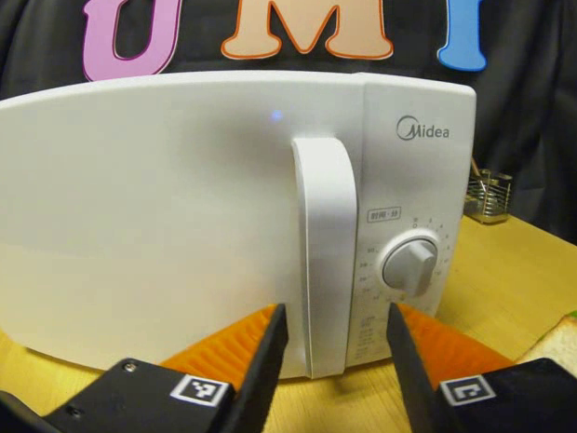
What's the camera's distance to the point at column 195, row 30?
[1] 17.3 inches [2] 37.8 inches
Answer: [1]
What's the camera's distance to the point at column 501, row 373?
[1] 1.7 inches [2] 5.1 inches [3] 2.4 inches [4] 3.5 inches
Answer: [3]
What's the camera's distance to the point at column 431, row 305?
[1] 2.7 inches [2] 7.2 inches [3] 4.4 inches
Answer: [2]
